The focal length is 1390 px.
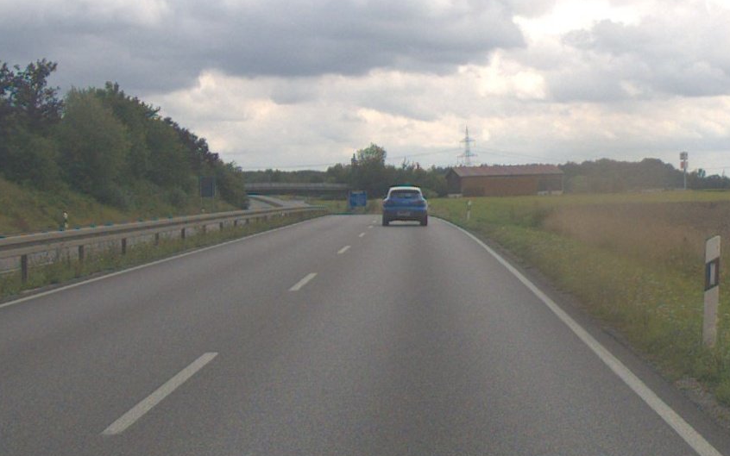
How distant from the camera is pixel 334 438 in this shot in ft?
28.0

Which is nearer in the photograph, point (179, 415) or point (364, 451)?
point (364, 451)

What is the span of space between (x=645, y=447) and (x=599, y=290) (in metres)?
10.6

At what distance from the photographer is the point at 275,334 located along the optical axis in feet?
47.1

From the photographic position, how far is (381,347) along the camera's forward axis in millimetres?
13145

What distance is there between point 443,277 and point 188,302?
5.49 m

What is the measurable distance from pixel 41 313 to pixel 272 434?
30.3ft

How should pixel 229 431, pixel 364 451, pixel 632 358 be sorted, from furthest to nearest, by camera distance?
pixel 632 358
pixel 229 431
pixel 364 451

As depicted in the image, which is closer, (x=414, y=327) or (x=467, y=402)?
(x=467, y=402)

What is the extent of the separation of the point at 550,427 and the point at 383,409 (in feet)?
4.33

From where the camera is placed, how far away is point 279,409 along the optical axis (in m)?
9.62

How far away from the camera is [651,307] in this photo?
15912 millimetres

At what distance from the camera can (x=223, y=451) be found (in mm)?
8111

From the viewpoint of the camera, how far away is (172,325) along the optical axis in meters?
15.5

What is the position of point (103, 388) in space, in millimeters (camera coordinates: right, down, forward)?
(-1953, 1147, 10708)

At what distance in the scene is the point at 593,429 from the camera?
8.63 metres

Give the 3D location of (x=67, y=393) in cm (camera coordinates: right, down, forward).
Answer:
(-217, 115, 1043)

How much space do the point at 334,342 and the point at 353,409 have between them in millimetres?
3647

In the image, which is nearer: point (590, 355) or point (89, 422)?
point (89, 422)

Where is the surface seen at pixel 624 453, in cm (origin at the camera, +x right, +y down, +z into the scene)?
(148, 123, 792)

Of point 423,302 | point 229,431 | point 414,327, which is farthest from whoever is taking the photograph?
point 423,302

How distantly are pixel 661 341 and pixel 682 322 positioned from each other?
0.60 metres

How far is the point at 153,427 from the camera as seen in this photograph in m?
8.86
